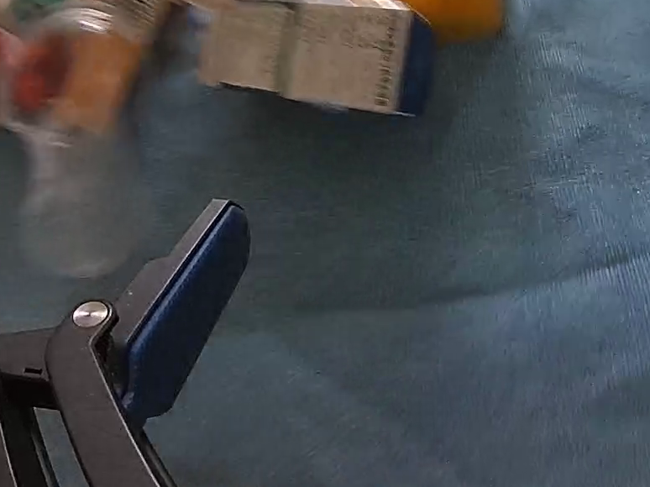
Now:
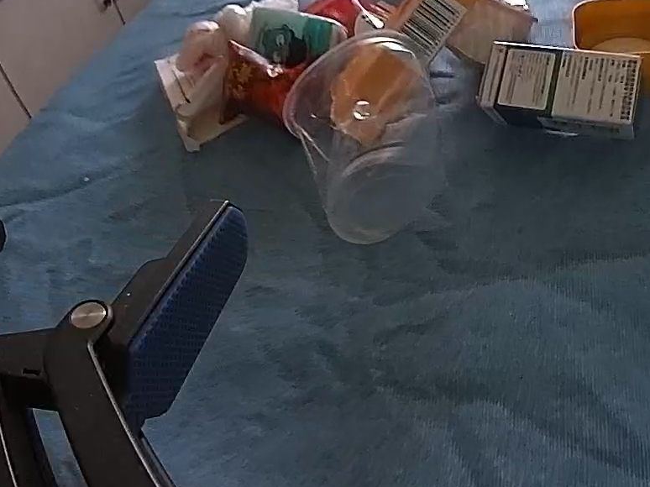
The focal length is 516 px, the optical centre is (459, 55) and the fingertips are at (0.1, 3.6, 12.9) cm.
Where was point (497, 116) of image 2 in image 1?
[237, 92]
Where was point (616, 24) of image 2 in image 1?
out of view
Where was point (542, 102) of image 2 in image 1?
[270, 81]
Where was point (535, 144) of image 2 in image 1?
[298, 124]
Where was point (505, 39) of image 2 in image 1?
out of view
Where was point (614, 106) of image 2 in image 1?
[366, 84]
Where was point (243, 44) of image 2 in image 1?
out of view
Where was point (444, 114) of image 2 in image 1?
[191, 85]
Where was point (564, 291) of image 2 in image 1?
[306, 359]
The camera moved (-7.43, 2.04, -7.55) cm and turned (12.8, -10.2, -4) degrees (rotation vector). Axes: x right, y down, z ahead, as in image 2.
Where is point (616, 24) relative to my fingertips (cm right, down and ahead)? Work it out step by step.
In image 1: out of view, so can't triangulate
Estimated depth ~ 32.3 cm
Right of the camera ~ 10.2 cm
Down from the camera ~ -2.0 cm
From the fingertips = (right, down, depth) - fingertips = (10.2, -2.0, 32.3) - (0.1, 3.6, 12.9) = (10.1, -5.6, 19.4) cm
Between the fingers? no
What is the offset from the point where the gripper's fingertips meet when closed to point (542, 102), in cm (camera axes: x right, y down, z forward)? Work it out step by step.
In image 1: (270, 81)
Lens distortion: small
Without the rotation = (270, 81) rotated by (-12.8, 10.2, 4) degrees = (359, 186)
Shift in x = 359 - 542 = -183 px
Pixels from centre = 359 - 459 = -100 px
Depth = (focal length * move right - pixels from centre * move ahead) / shift = (516 * (-7.43) - (-100) * (-7.55)) / (-183) = (-3833.88 - 755) / (-183) = -4588.88 / (-183) = 25.1 cm
Right of the camera = (x - centre x) * depth / focal length = (542 - 459) * 25.1 / 516 = 4.0 cm
Down from the camera = (y - centre y) * depth / focal length = (102 - 55) * 25.1 / 516 = 2.3 cm
From the fingertips = (right, down, depth) - fingertips = (4.0, 2.3, 25.1) - (0.1, 3.6, 12.9) = (3.9, -1.3, 12.2) cm
Between the fingers? no
